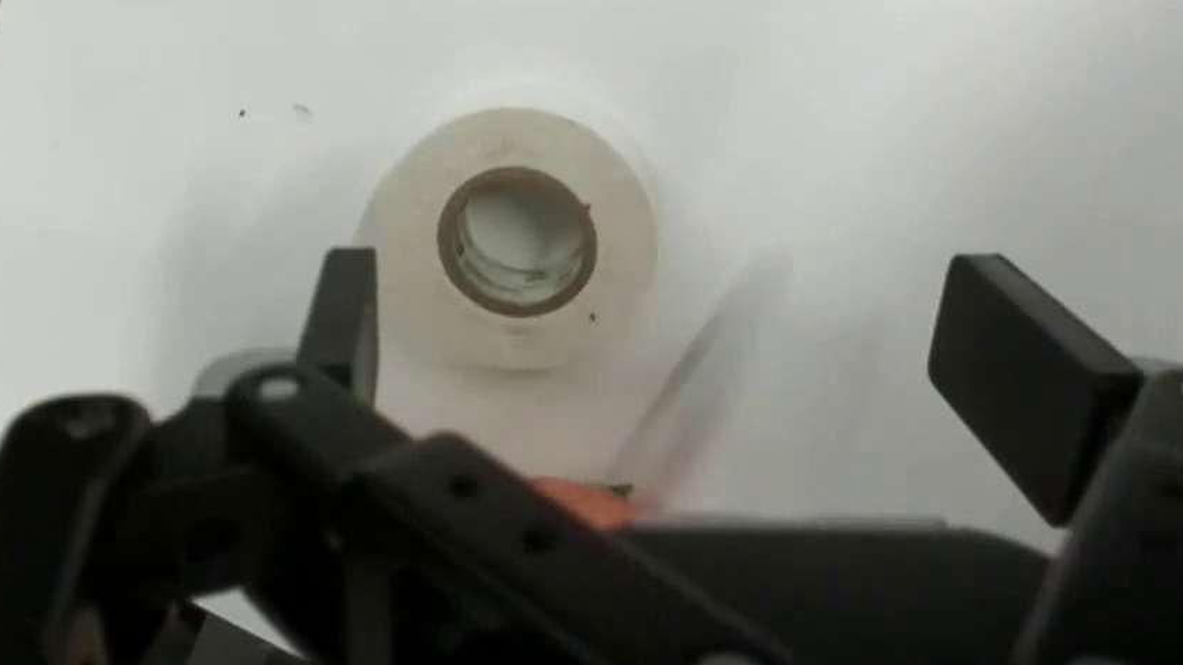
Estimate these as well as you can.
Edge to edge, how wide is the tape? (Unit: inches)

About 2.2 in.

